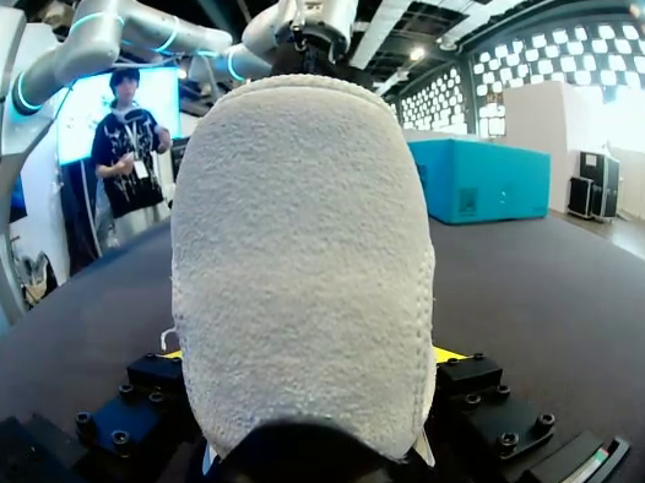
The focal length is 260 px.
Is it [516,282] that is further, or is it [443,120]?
[443,120]

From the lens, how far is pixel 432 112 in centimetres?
579.9

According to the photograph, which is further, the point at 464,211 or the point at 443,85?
the point at 443,85

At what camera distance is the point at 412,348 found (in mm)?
52

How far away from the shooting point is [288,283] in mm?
52

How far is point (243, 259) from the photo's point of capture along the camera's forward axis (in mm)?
54

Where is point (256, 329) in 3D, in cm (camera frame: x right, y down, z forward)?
(-1.3, 1.8, 4.9)

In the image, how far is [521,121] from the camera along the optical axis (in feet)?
11.684

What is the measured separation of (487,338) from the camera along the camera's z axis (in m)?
0.140

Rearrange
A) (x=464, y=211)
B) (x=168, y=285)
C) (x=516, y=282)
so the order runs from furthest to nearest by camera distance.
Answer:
(x=464, y=211)
(x=168, y=285)
(x=516, y=282)

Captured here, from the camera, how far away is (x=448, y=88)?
5166mm

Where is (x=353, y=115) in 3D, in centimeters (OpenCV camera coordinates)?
(0.8, -3.3, 6.2)

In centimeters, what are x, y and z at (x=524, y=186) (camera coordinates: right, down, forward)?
(39.6, -11.0, 38.5)

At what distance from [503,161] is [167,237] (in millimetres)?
646

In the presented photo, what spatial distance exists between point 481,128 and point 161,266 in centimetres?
633.4

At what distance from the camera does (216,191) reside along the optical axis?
57mm

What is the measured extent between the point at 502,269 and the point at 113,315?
1.330 feet

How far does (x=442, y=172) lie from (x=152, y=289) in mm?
452

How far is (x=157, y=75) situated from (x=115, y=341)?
86.20 inches

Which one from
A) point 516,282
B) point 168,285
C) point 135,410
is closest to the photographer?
point 135,410

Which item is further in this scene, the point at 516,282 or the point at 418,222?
the point at 516,282

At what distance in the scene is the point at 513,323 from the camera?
0.148m

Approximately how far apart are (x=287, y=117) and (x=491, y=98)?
6297 millimetres
